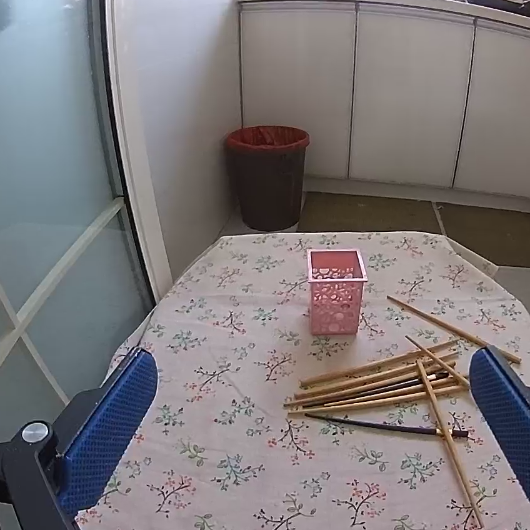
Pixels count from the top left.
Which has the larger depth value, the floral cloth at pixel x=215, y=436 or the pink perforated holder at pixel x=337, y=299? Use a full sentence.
Between the floral cloth at pixel x=215, y=436 and the pink perforated holder at pixel x=337, y=299, the one lying at greater depth is the pink perforated holder.
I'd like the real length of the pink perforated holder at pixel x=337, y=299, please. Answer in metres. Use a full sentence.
The span of the pink perforated holder at pixel x=337, y=299 along its longest direction is 0.123 metres.
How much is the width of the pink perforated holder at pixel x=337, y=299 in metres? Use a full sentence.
In reality, the pink perforated holder at pixel x=337, y=299 is 0.071 metres wide.
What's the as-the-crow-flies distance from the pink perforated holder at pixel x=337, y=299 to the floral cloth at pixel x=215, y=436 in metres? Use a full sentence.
The estimated distance from the floral cloth at pixel x=215, y=436 to the pink perforated holder at pixel x=337, y=299 is 0.238 metres.
